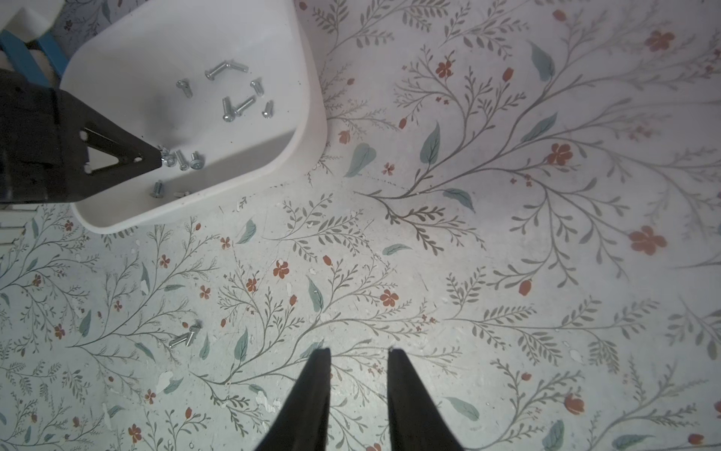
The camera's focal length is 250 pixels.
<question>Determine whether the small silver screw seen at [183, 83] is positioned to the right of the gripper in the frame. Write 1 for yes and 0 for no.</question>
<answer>0</answer>
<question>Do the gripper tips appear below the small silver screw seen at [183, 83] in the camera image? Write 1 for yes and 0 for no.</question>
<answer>1</answer>
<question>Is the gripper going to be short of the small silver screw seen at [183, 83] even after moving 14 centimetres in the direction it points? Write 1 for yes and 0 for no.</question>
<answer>1</answer>
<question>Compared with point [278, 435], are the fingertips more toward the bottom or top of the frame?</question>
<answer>top</answer>
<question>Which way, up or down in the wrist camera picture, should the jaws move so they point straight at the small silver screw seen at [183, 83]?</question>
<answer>up</answer>
